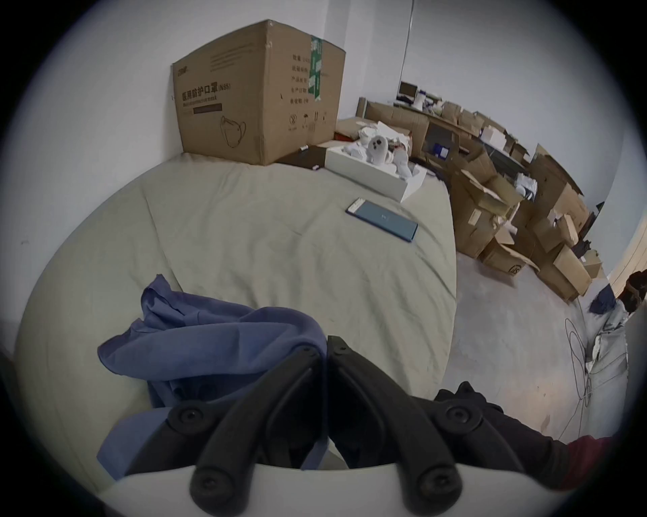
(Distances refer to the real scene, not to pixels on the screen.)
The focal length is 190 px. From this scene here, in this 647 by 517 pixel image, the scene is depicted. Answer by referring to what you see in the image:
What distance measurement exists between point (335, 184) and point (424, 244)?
283mm

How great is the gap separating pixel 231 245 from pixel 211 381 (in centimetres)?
22.9

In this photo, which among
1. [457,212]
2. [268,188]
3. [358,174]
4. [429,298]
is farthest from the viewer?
[457,212]

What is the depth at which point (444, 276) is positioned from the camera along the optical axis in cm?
31.9

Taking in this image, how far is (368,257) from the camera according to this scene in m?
0.328

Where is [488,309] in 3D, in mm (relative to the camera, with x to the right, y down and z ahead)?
(953, 291, 818)

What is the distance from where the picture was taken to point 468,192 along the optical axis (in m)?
0.872

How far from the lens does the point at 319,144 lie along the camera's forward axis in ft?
2.520

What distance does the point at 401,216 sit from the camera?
1.406 feet

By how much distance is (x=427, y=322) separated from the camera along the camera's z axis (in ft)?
0.831

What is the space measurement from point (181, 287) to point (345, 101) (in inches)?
93.05

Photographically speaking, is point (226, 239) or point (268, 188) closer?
point (226, 239)

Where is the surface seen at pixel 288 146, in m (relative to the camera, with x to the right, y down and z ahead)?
(-0.128, -0.410, 0.610)

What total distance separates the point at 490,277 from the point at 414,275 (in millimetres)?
1186

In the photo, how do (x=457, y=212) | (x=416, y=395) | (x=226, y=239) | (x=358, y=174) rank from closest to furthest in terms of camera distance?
(x=416, y=395) < (x=226, y=239) < (x=358, y=174) < (x=457, y=212)

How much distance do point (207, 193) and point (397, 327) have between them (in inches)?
20.46

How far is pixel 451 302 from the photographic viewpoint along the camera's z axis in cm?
28.2

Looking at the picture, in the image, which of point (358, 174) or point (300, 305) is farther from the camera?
point (358, 174)

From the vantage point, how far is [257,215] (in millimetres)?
375

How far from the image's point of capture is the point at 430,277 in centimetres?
31.2

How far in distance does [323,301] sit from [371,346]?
0.089 meters

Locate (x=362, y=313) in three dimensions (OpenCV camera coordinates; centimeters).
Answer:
(5.3, 7.5, 25.4)

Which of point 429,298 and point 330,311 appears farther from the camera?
point 429,298
